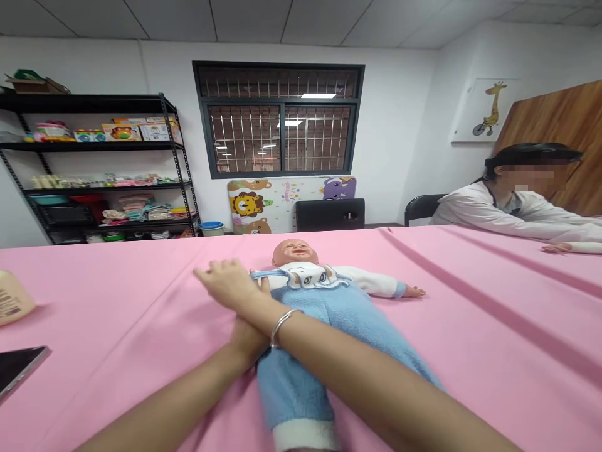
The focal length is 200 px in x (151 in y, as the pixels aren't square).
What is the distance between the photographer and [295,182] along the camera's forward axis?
2379 mm

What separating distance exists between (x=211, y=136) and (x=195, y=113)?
0.275 meters

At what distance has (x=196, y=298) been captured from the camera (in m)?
0.395

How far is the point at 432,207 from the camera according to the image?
4.717 feet

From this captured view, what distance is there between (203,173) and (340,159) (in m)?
1.657

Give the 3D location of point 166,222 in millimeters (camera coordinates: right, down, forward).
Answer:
(-1575, -57, 2118)

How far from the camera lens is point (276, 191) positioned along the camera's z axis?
2.305 metres

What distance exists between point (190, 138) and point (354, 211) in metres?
2.272

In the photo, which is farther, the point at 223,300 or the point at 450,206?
the point at 450,206

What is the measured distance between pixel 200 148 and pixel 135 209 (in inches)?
45.89

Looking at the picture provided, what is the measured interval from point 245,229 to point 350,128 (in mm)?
1946

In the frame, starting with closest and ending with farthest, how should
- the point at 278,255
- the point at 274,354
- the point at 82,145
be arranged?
the point at 274,354 < the point at 278,255 < the point at 82,145

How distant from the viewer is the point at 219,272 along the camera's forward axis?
1.009 feet

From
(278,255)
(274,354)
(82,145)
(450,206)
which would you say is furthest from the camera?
(82,145)

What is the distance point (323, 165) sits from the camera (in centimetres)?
264.0

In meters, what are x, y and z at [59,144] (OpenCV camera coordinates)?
(-2.368, -1.069, 1.602)

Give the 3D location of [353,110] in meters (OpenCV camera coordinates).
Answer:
(0.556, -1.690, 2.323)

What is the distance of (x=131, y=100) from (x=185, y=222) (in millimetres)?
1502

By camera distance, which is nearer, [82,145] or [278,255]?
[278,255]

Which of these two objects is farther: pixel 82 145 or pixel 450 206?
pixel 82 145

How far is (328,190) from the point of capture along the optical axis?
259.1 cm

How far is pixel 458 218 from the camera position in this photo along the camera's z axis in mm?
1227

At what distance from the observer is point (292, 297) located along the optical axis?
34.2 centimetres
